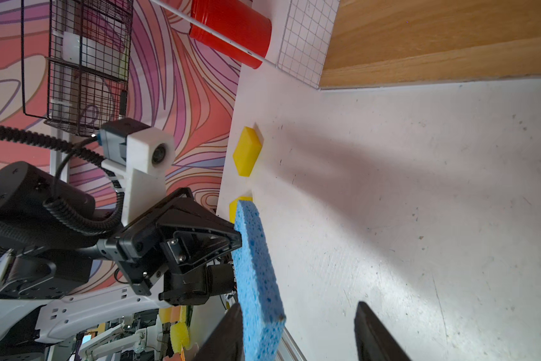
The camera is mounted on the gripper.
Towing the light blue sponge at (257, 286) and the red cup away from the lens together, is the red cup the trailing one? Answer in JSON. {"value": "no"}
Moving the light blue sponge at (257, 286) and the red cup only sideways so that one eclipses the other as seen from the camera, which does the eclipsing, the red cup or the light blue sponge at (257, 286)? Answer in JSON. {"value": "the light blue sponge"}
